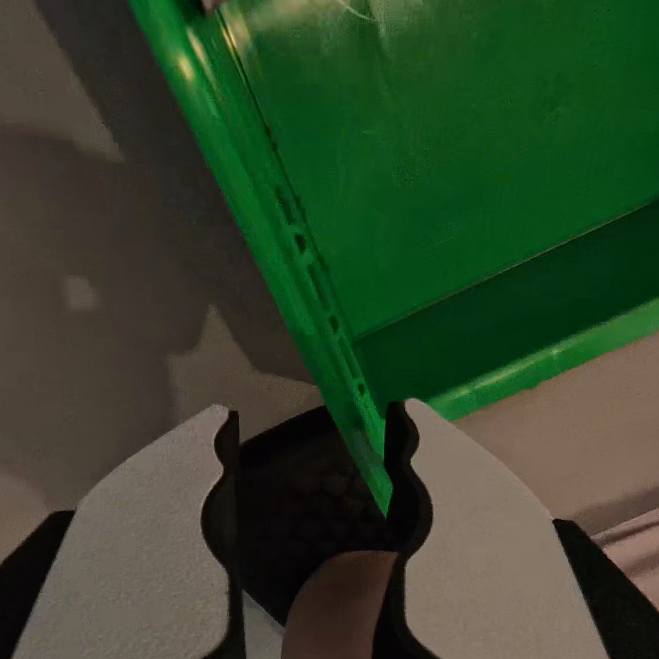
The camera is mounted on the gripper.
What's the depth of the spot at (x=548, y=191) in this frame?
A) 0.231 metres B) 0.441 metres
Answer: A)
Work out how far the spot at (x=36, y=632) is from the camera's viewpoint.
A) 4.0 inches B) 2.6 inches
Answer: B)
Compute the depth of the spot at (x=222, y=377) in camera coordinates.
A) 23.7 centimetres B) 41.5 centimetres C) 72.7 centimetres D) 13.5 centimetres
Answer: A)
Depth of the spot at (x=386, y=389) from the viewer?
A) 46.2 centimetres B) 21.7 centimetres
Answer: B)
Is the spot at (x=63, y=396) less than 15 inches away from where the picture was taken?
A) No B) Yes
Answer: B)
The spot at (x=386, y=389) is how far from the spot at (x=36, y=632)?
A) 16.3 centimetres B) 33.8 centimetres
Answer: A)
